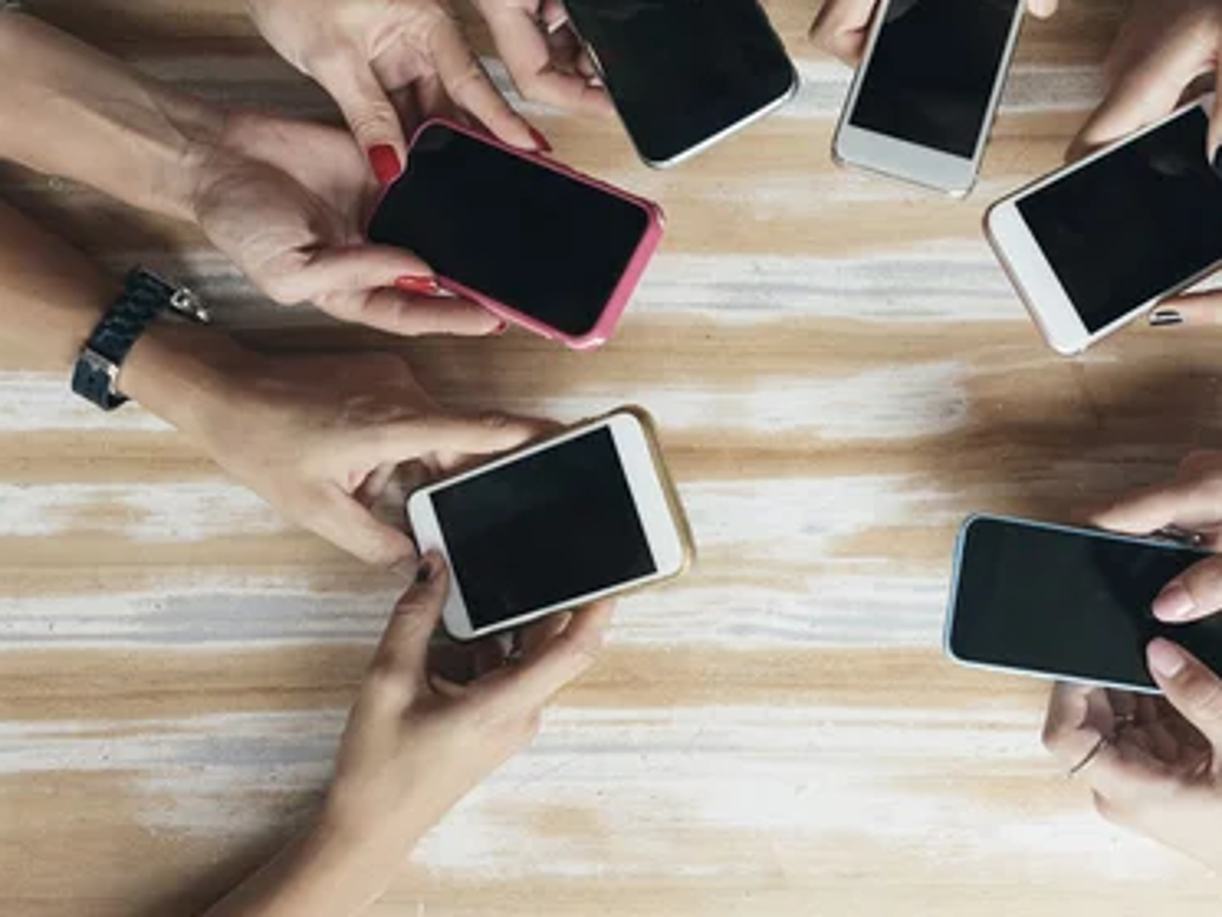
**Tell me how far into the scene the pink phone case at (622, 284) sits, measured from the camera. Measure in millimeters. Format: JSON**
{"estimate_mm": 732}

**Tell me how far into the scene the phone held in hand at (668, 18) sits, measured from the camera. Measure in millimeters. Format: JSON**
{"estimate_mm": 734}

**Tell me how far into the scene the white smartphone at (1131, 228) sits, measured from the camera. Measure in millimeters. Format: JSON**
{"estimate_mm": 744}

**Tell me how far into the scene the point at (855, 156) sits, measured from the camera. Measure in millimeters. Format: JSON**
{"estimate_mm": 745}

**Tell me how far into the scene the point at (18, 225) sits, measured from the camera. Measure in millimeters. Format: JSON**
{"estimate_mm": 761}

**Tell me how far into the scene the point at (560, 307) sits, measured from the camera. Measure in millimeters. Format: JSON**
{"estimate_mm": 736}

